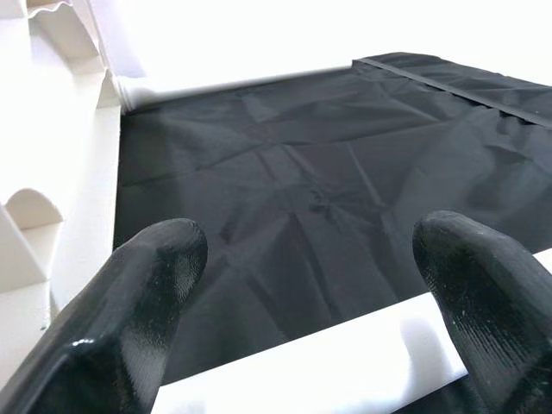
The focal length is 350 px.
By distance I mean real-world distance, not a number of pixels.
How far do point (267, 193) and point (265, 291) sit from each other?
101 millimetres

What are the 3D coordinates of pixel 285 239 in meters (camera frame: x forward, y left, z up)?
(0.261, -0.005, -0.025)

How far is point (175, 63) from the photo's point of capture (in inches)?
22.94

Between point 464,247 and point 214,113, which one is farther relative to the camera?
point 214,113

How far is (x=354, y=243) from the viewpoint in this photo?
251mm

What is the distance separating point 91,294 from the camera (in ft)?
0.199

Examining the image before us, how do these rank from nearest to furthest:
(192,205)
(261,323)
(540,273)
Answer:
(540,273) → (261,323) → (192,205)

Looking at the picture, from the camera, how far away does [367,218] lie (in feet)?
0.881

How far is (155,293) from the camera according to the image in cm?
6.7

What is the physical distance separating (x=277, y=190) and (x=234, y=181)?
45 mm

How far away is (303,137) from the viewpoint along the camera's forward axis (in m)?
0.382

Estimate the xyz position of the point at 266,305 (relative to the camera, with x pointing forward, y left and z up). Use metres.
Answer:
(0.224, 0.007, -0.064)

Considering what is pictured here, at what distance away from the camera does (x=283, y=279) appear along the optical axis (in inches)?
9.33

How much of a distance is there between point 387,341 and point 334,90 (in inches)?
17.13

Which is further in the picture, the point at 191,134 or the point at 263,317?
the point at 191,134

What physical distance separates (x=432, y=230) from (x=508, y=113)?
0.373 m

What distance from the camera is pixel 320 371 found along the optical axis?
4.47 inches

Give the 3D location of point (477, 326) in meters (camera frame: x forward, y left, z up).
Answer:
(0.072, -0.041, -0.025)

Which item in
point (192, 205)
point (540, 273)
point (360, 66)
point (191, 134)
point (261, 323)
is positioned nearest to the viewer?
point (540, 273)

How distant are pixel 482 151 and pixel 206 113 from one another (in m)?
0.330

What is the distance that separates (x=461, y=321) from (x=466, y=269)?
0.49 inches

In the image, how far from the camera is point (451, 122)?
37.5 cm

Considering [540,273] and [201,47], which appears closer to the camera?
[540,273]
